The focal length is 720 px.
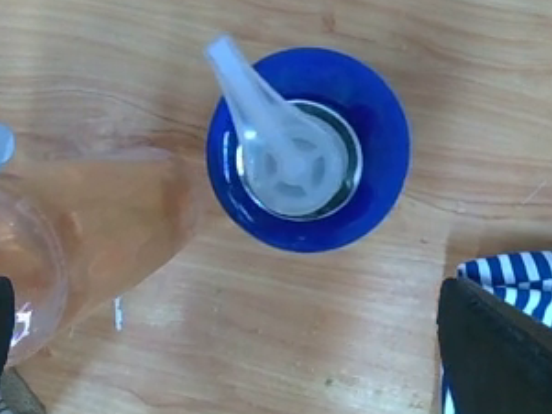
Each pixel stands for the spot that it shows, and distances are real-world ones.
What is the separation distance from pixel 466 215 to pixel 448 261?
0.073ft

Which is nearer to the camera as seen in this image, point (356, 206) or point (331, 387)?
point (356, 206)

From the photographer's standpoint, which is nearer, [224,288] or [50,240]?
[50,240]

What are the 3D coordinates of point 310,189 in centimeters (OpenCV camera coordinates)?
(0.8, -0.4, 16.9)

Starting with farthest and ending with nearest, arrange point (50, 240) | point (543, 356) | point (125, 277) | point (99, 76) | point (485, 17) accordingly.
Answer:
point (99, 76), point (485, 17), point (125, 277), point (50, 240), point (543, 356)

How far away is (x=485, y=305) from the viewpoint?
0.408 feet

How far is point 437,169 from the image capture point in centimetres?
32.0

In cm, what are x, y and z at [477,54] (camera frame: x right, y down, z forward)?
(8.7, -6.6, 31.1)

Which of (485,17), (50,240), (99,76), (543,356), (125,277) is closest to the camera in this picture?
(543,356)

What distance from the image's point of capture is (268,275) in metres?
0.34

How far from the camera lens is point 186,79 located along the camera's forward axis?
32.8 centimetres

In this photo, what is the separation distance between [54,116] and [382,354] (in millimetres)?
192

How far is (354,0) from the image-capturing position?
31.4 centimetres

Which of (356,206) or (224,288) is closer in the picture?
(356,206)

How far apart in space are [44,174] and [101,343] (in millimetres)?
168

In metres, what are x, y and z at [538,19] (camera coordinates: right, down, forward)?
(0.112, -0.080, 0.306)

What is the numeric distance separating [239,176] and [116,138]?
16.6 cm

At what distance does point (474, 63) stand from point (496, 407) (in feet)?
0.74

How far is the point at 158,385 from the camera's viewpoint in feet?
1.15

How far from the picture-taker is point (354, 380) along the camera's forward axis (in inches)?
13.31

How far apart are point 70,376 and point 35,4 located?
0.18m

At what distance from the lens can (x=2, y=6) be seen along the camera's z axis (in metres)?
0.33

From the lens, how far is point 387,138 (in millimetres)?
192
